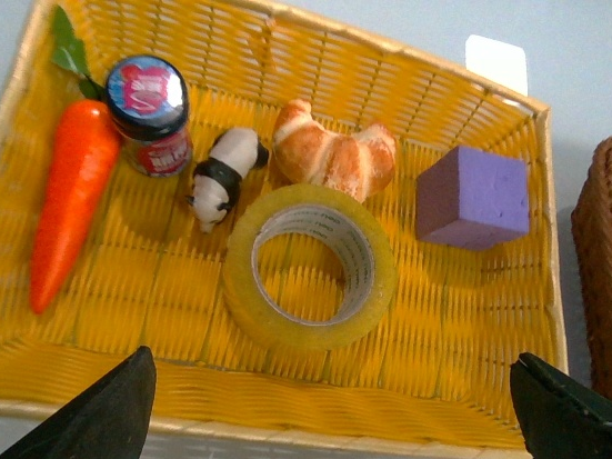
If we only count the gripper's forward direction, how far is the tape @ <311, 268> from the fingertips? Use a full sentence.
To be level with the tape @ <311, 268>, the gripper must still advance 8.4 inches.
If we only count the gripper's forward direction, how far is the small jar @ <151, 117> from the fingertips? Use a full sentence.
To be level with the small jar @ <151, 117>, the gripper must still advance 7.1 inches.
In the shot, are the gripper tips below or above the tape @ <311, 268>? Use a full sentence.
In the shot, the gripper tips are below the tape @ <311, 268>.
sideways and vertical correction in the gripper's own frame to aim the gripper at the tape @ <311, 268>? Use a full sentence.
The alignment correction needed for the tape @ <311, 268> in gripper coordinates is 0.4 inches to the right and 3.7 inches down.
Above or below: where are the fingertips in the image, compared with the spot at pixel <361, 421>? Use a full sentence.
In the image, the fingertips are above the spot at pixel <361, 421>.
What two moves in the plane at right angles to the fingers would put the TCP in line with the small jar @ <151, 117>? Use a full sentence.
The horizontal and vertical correction to target the small jar @ <151, 117> is 3.3 inches to the left and 0.8 inches up.
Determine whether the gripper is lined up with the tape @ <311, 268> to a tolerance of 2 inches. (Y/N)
N
